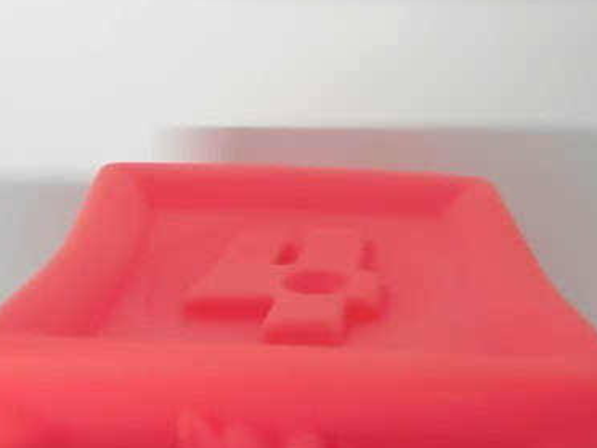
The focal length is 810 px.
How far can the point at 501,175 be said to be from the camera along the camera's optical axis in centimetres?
12.8

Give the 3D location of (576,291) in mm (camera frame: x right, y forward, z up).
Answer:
(46, 134, -11)

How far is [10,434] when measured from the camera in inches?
2.82

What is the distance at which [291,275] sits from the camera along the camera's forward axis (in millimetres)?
88

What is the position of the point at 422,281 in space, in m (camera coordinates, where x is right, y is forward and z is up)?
(0.014, 0.093, -0.007)

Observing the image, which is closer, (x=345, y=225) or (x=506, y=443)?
(x=506, y=443)

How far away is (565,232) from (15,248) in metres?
0.089

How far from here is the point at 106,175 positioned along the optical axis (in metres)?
0.106

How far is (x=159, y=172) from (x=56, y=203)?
0.106 ft

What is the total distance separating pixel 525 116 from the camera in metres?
0.125

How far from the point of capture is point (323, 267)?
90 mm

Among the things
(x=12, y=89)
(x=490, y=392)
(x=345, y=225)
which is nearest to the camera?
(x=490, y=392)

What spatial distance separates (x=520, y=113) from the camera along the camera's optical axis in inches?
4.91

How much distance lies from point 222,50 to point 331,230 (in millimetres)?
38

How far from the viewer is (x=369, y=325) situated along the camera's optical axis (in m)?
0.083

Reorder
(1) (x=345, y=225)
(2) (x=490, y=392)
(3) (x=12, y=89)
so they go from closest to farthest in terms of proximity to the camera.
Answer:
(2) (x=490, y=392) < (1) (x=345, y=225) < (3) (x=12, y=89)

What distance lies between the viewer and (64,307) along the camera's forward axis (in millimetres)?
80

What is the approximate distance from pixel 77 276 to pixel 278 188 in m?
0.031

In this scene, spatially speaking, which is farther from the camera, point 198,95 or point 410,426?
point 198,95

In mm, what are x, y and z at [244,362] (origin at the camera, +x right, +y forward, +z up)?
(-5, 70, -12)

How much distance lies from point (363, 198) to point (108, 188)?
33 millimetres

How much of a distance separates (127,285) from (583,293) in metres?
0.080

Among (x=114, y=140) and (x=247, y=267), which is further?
(x=114, y=140)
